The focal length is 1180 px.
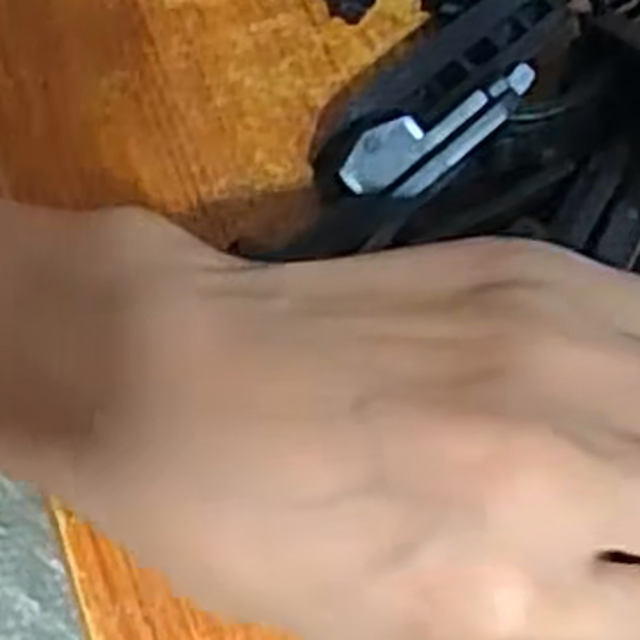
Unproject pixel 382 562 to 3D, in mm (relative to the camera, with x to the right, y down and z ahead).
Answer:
(8, 33, 163)

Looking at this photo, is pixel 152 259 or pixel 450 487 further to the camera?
pixel 152 259

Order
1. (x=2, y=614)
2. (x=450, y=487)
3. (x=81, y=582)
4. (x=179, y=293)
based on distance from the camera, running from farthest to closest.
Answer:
1. (x=2, y=614)
2. (x=81, y=582)
3. (x=179, y=293)
4. (x=450, y=487)

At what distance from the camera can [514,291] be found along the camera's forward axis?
176 millimetres

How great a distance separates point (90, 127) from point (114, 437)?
0.377 ft

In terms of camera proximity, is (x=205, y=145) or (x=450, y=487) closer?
(x=450, y=487)

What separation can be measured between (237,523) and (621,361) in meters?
0.061

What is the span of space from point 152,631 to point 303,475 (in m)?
0.083

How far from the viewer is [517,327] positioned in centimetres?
17.1

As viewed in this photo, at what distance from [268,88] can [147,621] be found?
12.7 centimetres

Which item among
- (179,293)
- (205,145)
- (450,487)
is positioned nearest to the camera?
(450,487)

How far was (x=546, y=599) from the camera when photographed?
0.157 metres

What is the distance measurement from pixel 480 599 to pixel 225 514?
40 mm

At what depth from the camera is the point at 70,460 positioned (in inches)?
7.39

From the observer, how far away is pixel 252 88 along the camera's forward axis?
0.923 ft

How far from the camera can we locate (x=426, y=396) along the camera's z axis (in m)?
0.167

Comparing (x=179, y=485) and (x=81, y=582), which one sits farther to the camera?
(x=81, y=582)

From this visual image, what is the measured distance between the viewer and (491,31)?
27.7 cm

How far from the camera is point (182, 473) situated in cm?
17.6

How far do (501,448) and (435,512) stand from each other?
1.2 cm

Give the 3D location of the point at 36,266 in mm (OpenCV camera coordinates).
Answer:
(-48, -9, 199)

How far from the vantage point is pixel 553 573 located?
15.7cm

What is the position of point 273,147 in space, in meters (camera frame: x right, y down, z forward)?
(-0.011, -0.041, 0.275)
